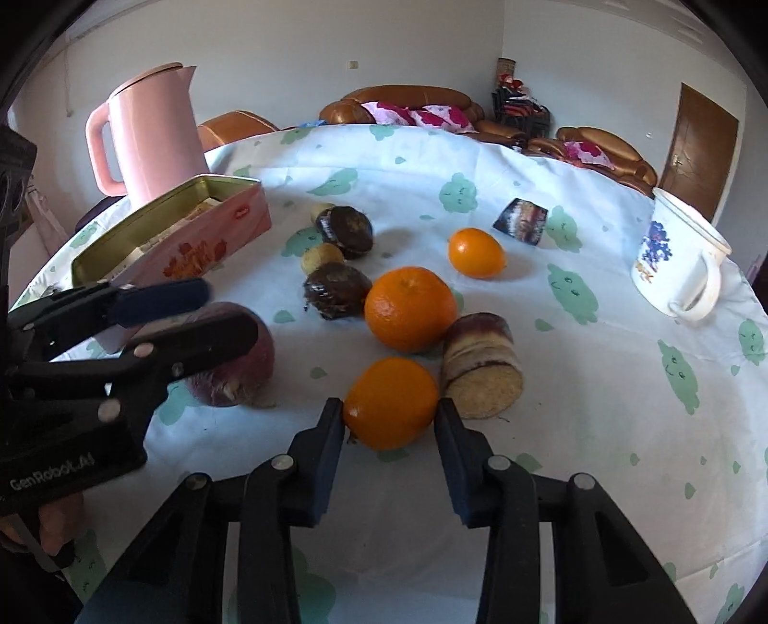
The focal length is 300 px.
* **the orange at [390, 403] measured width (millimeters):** 38
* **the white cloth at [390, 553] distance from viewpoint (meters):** 0.091
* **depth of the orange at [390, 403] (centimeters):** 10.5
